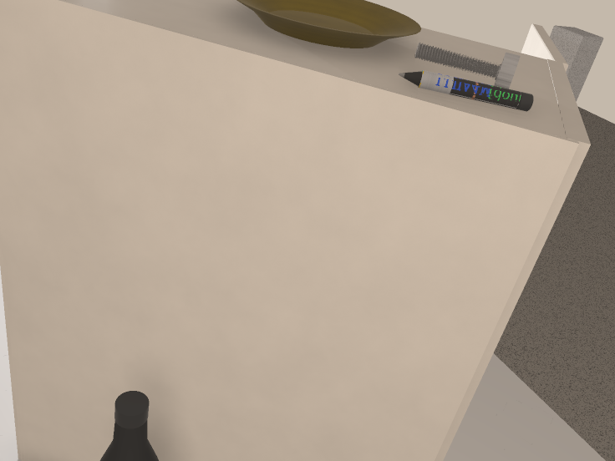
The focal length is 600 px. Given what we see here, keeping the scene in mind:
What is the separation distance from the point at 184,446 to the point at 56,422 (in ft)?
0.523

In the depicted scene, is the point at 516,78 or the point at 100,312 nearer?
the point at 516,78

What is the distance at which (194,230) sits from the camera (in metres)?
0.489

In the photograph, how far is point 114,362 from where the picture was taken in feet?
1.937

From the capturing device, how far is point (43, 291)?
1.885 ft

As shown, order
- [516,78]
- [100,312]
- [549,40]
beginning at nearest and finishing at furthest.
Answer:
[516,78]
[100,312]
[549,40]

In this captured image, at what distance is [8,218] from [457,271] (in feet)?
1.307

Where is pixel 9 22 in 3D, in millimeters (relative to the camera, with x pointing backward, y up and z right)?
(-452, 157, -225)

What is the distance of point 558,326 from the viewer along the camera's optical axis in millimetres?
2309

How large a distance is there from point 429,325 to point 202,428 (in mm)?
271

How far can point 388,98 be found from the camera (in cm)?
39.4

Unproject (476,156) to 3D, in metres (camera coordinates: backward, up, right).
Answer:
(-0.394, 0.049, 0.111)

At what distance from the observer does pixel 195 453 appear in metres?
0.618

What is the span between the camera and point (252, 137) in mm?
435

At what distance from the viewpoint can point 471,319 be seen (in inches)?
17.73

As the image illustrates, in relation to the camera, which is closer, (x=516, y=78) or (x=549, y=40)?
(x=516, y=78)

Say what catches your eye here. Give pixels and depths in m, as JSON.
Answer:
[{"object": "bolt", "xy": [454, 60], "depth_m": 0.435}, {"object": "marker", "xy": [470, 89], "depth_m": 0.404}, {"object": "plate", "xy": [322, 15], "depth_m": 0.543}]

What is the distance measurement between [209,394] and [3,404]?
385mm
